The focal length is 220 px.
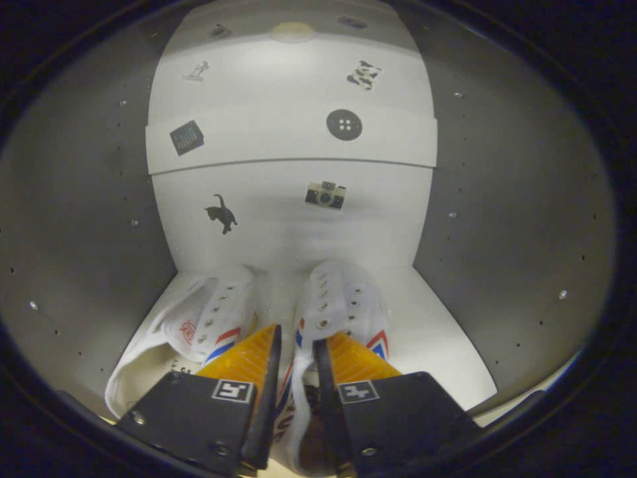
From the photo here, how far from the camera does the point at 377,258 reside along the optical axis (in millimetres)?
287

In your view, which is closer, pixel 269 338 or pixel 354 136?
pixel 269 338

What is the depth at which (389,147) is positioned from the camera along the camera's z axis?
217mm

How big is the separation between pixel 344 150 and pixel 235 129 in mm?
118

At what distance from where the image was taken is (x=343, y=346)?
113 mm

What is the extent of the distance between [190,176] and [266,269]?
0.17m

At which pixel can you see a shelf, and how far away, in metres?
[290,143], 0.207 metres

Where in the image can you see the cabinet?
(65, 220)

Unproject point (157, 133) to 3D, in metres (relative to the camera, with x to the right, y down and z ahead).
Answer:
(-0.183, -0.148, 0.172)

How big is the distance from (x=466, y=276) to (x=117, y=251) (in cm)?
34.7

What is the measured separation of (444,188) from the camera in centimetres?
21.5

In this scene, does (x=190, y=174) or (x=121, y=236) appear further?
(x=190, y=174)

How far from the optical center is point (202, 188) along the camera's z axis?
0.707 ft

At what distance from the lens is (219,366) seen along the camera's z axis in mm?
80

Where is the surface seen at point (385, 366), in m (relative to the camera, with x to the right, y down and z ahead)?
(0.035, 0.071, 0.087)

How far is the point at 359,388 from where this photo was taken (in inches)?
2.55

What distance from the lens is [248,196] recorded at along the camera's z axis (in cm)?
22.8

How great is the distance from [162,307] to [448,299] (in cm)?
32.9

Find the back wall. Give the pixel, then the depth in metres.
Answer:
(290, 220), 0.247 metres

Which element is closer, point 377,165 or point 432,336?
point 432,336
